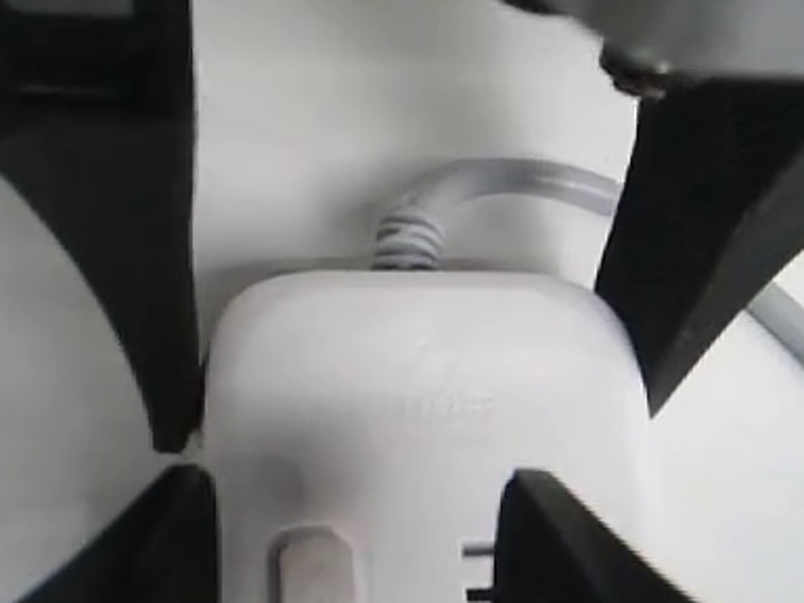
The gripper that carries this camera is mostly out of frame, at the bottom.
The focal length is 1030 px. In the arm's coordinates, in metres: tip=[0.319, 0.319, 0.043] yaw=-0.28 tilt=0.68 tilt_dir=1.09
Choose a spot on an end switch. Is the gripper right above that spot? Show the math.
End switch: at (317, 601)
Spot straight below the gripper: (324, 601)
Gap right in the image ≈ -0.001 m
Gap up in the image ≈ 0.000 m
Image right, in the arm's axes = (cos(yaw), sin(yaw)) = (cos(-0.28), sin(-0.28)) = (0.961, -0.276)
Image up, in the arm's axes = (-sin(yaw), cos(yaw)) = (0.276, 0.961)
Move = gap right · image right + gap up · image up = -0.001 · (0.961, -0.276) + 0.000 · (0.276, 0.961) = (-0.001, 0.000) m
New position = tip + move = (0.319, 0.319) + (-0.001, 0.000) = (0.318, 0.319) m
Length of the move = √((-0.001)² + 0.000²) = 0.001 m
Lined up (within 0.02 m)? 0.001 < 0.02, so yes
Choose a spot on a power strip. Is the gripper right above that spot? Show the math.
Power strip: at (413, 371)
Spot straight below the gripper: (324, 601)
Gap right in the image ≈ 0.013 m
Gap up in the image ≈ 0.033 m
Image right, in the arm's axes = (cos(yaw), sin(yaw)) = (cos(-0.28), sin(-0.28)) = (0.961, -0.276)
Image up, in the arm's axes = (-sin(yaw), cos(yaw)) = (0.276, 0.961)
Move = gap right · image right + gap up · image up = 0.013 · (0.961, -0.276) + 0.033 · (0.276, 0.961) = (0.022, 0.028) m
New position = tip + move = (0.319, 0.319) + (0.022, 0.028) = (0.341, 0.347) m
Length of the move = √(0.022² + 0.028²) = 0.036 m
Lined up (within 0.02 m)? 0.036 ≥ 0.02, so no
